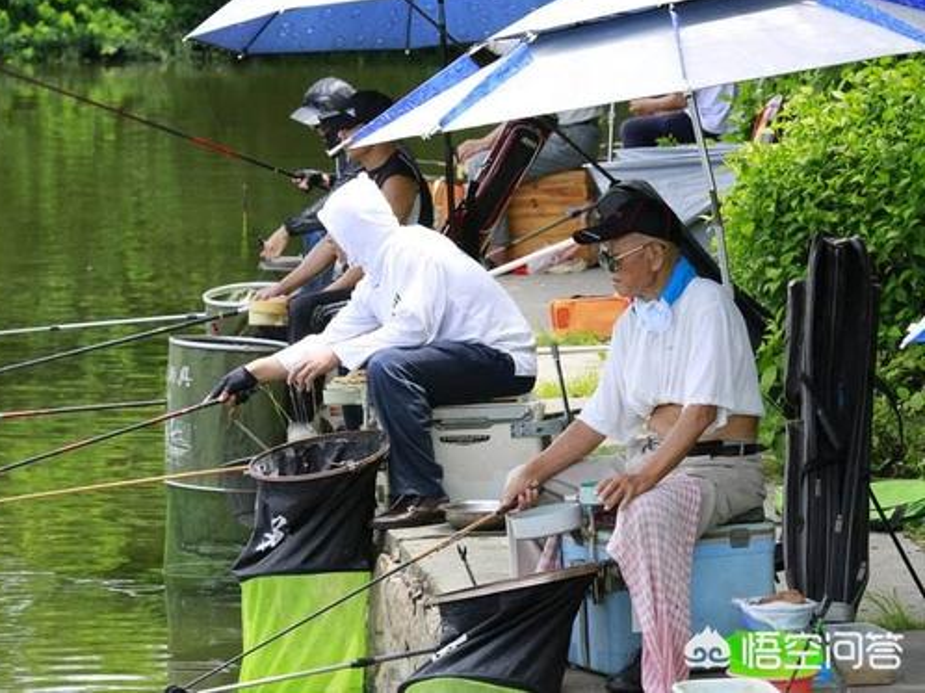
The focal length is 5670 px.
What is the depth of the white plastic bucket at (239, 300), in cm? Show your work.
Edges: (206, 332), (272, 282)
Real size ~ 32.7 cm
Apparent size = sqrt((272 - 206)**2 + (332 - 282)**2) = 83 px
Distance from the camera = focal length * real size / apparent size = 5670 * 32.7 / 83 = 2233.8 cm
